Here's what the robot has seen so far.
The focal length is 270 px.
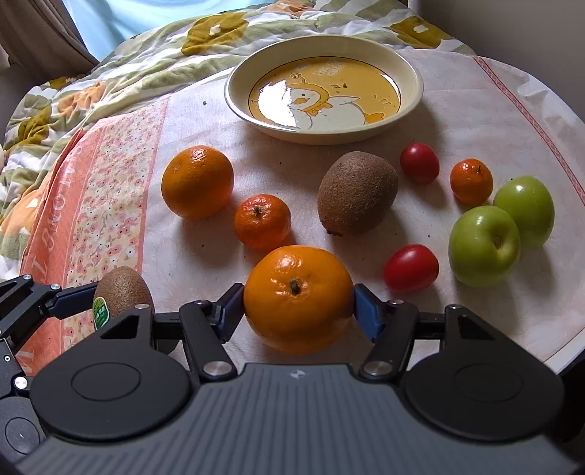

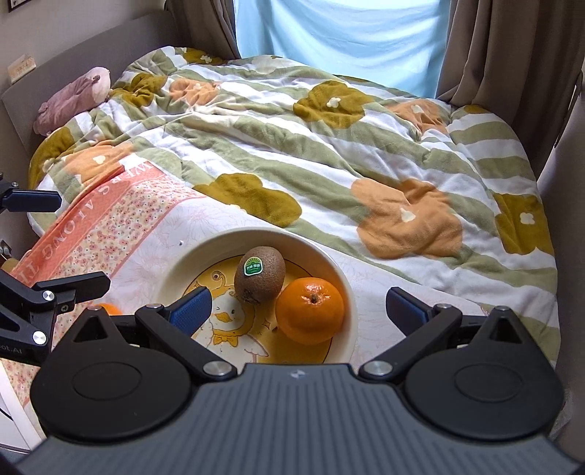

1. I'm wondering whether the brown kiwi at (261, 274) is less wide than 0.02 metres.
No
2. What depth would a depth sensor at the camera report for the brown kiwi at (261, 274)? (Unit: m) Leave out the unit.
0.249
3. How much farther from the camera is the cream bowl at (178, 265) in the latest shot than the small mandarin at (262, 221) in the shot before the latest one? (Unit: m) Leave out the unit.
0.096
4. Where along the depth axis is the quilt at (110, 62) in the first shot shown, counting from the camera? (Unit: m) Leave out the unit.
0.872
